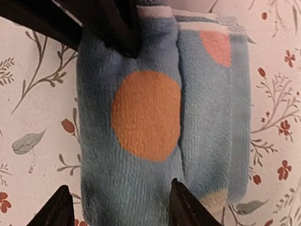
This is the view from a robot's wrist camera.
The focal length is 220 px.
Input: As seen by the hand camera, should the hand move up or down to line up on the light-blue towel at <156, 123>?
Output: up
Input: What is the remaining forward travel for the fingers to reach the light-blue towel at <156, 123>?
Output: 1.7 cm
Input: What left-right shift would put the TCP in line with the light-blue towel at <156, 123>?
Output: 1.6 cm to the right
